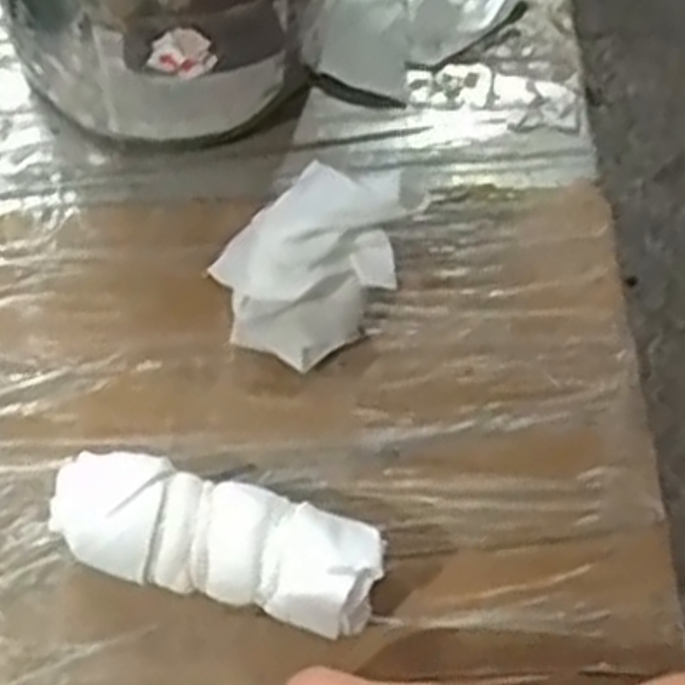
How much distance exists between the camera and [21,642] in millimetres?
429

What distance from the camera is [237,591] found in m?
0.412

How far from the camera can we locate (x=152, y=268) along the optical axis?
1.618ft

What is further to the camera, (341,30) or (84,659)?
(341,30)

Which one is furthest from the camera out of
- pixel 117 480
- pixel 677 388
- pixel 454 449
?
pixel 677 388

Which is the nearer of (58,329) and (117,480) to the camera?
(117,480)

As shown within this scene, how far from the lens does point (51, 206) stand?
497 mm

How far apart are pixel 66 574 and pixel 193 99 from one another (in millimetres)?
190

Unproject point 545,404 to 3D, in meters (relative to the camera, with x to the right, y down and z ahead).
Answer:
(0.080, 0.025, 0.482)

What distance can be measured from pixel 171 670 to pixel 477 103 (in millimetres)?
275

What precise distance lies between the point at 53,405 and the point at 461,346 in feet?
0.537

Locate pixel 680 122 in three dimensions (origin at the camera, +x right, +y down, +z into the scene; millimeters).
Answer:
(393, -253, 1454)

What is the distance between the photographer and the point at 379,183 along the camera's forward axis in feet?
1.422

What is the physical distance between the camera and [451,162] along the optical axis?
20.60 inches

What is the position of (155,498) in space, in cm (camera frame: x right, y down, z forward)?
(-6.5, 5.4, 41.2)

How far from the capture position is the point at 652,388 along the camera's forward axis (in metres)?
1.250

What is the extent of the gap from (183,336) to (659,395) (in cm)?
85.6

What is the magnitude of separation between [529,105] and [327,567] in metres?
0.236

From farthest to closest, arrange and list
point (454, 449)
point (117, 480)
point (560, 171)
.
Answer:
point (560, 171) > point (454, 449) > point (117, 480)

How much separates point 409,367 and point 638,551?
0.374 ft

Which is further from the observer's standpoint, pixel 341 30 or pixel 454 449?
pixel 341 30

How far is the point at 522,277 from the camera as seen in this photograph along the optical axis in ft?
1.651

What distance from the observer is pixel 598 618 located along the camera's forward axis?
447 millimetres
